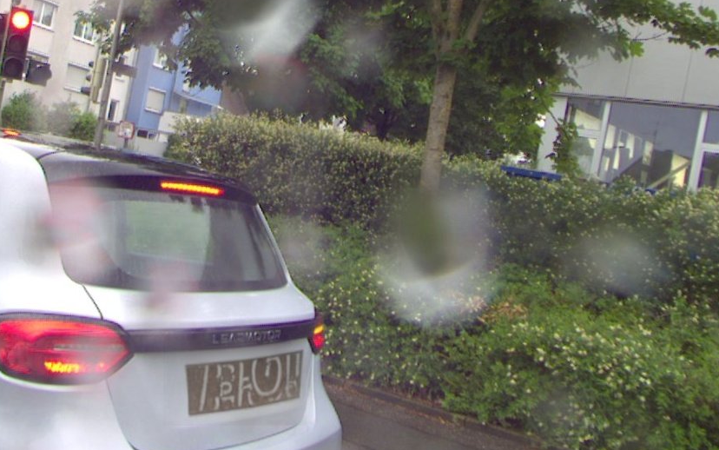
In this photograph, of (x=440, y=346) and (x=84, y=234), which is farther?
(x=440, y=346)

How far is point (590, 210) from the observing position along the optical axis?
8.00 m

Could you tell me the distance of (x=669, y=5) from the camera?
7.56 m

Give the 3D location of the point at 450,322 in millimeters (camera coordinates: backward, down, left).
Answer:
(-6796, 699, -643)

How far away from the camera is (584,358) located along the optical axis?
6.04 meters

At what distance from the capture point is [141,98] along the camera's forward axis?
52.1 meters

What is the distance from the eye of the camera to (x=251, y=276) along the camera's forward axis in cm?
338

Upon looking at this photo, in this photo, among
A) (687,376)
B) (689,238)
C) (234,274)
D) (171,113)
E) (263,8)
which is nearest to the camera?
(234,274)

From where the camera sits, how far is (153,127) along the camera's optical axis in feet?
175

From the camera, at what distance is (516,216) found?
8620 millimetres

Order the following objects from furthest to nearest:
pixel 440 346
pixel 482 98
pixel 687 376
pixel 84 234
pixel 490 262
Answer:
pixel 482 98
pixel 490 262
pixel 440 346
pixel 687 376
pixel 84 234

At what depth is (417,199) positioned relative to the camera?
28.1 ft

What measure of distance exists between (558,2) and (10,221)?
6.41 m

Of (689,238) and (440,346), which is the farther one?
(689,238)

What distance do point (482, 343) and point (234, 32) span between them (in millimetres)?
9677

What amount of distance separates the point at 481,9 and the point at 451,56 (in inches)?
24.6

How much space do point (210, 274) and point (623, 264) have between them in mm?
5172

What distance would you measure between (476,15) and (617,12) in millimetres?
1255

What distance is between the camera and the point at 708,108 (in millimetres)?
16597

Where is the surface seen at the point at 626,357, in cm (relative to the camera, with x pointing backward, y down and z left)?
(-601, 80, -166)

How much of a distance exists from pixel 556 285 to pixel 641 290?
0.69 m

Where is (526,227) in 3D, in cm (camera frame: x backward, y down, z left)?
(-842, 0, -149)

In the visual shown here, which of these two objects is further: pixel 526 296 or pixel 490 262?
pixel 490 262
